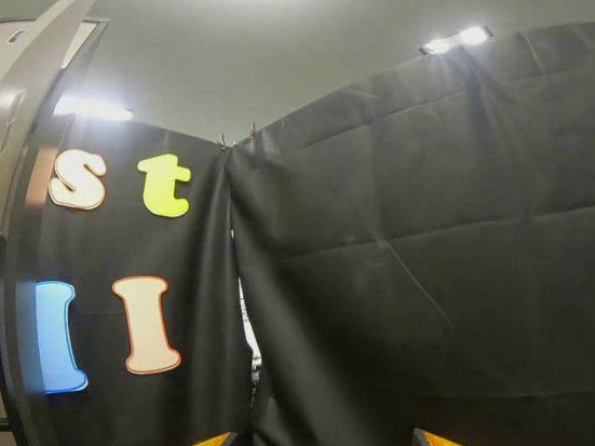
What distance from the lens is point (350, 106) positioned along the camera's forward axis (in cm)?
96.6

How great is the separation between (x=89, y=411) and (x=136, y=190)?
0.790 metres

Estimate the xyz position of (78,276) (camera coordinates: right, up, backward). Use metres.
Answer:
(-0.617, -0.135, -0.818)

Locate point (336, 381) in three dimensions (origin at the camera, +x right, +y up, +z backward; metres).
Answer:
(0.097, -0.459, -0.791)

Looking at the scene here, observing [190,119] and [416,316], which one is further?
[190,119]

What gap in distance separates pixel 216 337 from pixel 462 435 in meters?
0.824

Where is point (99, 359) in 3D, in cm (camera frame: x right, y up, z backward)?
(-55.2, -38.3, -76.0)

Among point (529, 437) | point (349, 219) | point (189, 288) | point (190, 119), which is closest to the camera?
point (529, 437)

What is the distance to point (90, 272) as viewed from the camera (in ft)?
2.791

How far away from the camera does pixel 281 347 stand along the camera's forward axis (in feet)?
3.139

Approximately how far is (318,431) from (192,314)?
57.6 centimetres

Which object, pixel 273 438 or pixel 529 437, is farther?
pixel 273 438

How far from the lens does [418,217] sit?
71.0 centimetres

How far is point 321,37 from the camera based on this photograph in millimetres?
1935

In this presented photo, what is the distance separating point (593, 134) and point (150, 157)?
51.23 inches

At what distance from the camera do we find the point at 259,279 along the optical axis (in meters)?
1.108

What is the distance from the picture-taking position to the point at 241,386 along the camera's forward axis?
1028 millimetres

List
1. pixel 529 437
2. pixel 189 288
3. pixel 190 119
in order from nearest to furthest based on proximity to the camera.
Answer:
pixel 529 437
pixel 189 288
pixel 190 119

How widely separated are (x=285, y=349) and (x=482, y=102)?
2.977 feet

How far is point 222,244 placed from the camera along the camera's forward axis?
4.033 ft

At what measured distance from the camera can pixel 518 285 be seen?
515mm

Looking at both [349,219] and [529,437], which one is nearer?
[529,437]

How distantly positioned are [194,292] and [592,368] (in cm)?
111.9
